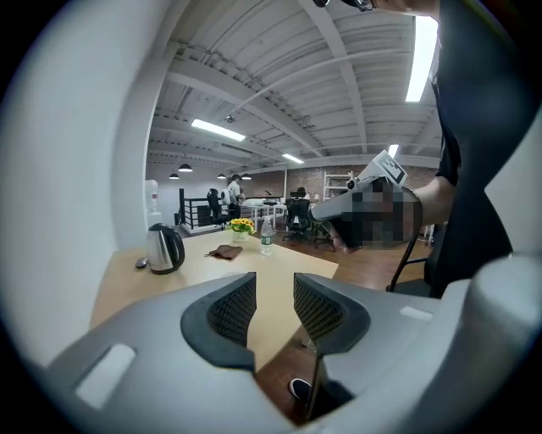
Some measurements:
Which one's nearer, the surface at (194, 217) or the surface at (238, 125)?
The surface at (238, 125).

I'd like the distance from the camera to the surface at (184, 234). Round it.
3.1 m.

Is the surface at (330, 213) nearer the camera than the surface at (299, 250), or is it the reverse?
The surface at (330, 213).

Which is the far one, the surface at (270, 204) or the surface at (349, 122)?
The surface at (270, 204).

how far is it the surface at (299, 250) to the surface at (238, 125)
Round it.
3.5 m.

